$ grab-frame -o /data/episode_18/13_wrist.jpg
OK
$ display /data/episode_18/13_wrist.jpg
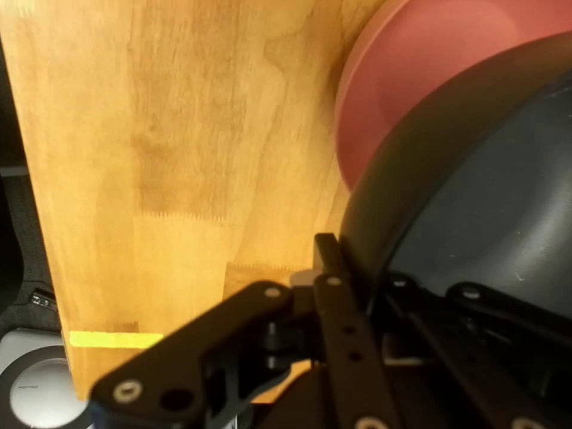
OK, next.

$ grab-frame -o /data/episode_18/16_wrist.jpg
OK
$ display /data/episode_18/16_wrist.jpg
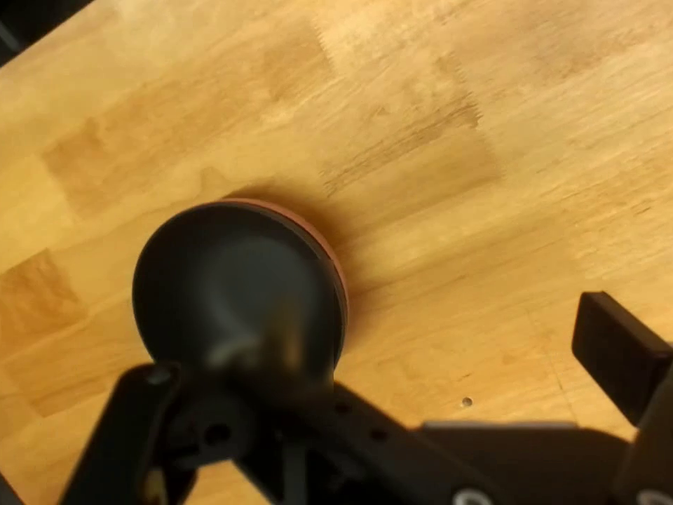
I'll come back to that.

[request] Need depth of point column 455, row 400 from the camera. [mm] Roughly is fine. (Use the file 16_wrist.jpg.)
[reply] 472 mm
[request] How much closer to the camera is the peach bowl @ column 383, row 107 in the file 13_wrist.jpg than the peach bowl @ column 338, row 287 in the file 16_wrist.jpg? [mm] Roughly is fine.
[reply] 101 mm
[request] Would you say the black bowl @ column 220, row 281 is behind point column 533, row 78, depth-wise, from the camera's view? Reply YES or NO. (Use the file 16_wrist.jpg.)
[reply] YES
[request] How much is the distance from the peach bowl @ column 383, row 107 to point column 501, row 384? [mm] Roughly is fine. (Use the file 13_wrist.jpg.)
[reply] 243 mm
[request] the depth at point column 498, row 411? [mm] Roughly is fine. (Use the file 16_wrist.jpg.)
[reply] 468 mm
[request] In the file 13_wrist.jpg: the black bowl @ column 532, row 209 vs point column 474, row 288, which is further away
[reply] The black bowl @ column 532, row 209
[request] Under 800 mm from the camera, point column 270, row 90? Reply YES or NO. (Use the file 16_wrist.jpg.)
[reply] YES
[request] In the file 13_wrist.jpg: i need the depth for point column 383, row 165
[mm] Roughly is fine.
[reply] 137 mm
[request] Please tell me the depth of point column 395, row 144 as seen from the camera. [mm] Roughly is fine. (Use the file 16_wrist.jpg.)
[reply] 413 mm
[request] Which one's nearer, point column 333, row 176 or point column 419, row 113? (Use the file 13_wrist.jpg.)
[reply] Point column 419, row 113
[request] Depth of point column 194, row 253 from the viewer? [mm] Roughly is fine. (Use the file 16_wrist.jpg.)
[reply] 437 mm
